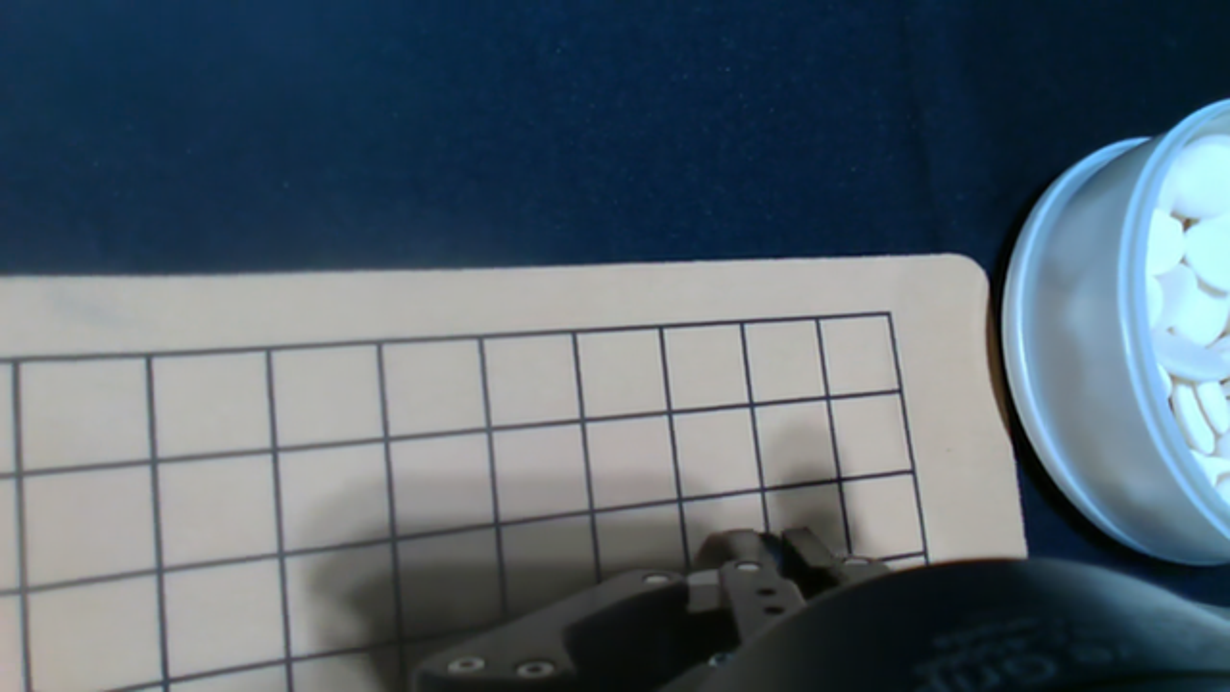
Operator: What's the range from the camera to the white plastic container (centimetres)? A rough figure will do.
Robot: 23 cm.
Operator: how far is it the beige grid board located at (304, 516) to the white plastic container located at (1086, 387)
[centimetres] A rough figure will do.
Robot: Roughly 20 cm.
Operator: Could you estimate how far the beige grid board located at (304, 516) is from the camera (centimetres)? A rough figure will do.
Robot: Close to 19 cm.
